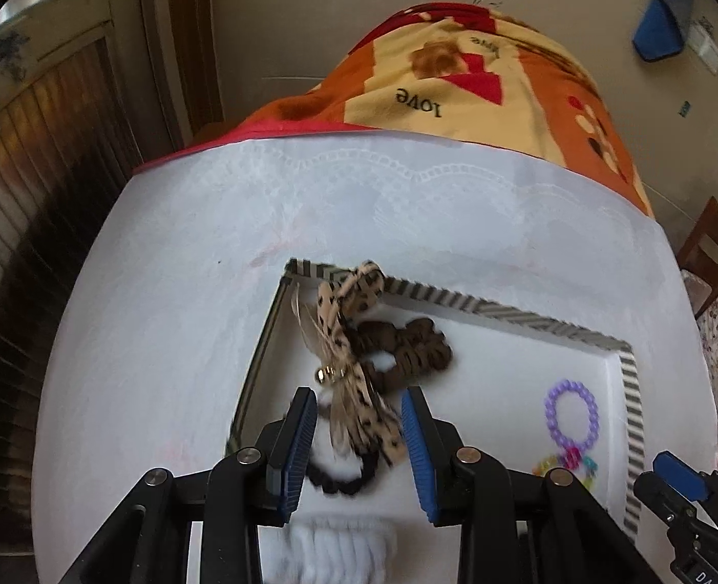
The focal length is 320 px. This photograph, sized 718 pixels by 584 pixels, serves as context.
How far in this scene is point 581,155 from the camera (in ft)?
1.010

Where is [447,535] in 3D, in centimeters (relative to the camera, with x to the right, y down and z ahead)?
(6.2, 16.5, 16.3)

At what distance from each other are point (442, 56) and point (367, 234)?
0.297 m

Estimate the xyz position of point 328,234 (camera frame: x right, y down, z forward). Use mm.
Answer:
(-26, -49, 262)

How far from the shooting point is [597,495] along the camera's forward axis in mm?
176

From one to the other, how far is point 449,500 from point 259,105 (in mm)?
713

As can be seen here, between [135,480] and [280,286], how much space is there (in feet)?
0.604

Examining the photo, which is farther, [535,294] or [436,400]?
[535,294]

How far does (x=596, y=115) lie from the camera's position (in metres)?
0.360

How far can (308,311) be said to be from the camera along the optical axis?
217 millimetres

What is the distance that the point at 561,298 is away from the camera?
27.2cm

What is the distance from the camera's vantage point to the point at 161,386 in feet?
0.640

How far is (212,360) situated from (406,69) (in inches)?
14.71

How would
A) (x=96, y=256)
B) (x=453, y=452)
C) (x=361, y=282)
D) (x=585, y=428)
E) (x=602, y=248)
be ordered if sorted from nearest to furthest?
(x=453, y=452), (x=361, y=282), (x=585, y=428), (x=96, y=256), (x=602, y=248)

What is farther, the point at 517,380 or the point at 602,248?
the point at 602,248

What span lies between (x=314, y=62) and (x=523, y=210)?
477 millimetres

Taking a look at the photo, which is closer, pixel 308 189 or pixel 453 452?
pixel 453 452

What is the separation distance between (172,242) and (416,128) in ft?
0.868

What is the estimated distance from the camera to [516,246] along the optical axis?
0.271 metres

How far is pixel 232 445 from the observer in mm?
156

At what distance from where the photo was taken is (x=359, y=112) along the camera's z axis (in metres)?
0.284

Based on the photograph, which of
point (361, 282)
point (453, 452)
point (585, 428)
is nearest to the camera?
point (453, 452)

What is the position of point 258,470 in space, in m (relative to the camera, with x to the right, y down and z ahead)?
(-0.026, 0.046, 0.069)
